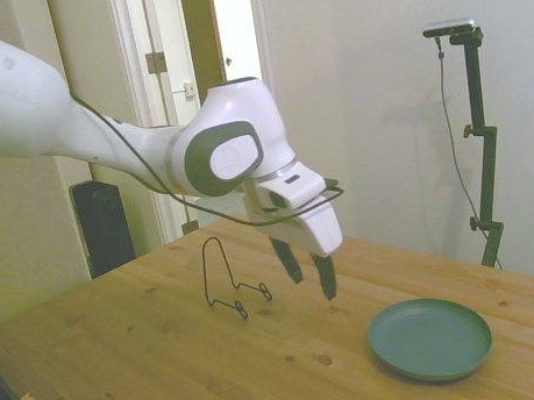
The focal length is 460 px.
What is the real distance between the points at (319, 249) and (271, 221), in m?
0.11
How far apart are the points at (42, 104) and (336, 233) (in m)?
0.38
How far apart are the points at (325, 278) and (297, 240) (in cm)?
7.3
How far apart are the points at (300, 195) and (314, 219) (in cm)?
3.6
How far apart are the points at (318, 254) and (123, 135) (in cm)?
30.6
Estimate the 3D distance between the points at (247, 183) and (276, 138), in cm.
7.5
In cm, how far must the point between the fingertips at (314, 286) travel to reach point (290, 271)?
4.8
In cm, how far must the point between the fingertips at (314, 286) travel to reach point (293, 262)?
5.3
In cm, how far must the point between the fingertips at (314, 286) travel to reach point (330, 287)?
5.3
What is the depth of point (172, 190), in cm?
59.6
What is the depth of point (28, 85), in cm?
40.6
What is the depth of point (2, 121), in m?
0.40
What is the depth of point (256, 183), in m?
0.62
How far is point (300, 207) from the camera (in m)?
0.60
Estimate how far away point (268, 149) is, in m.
0.61
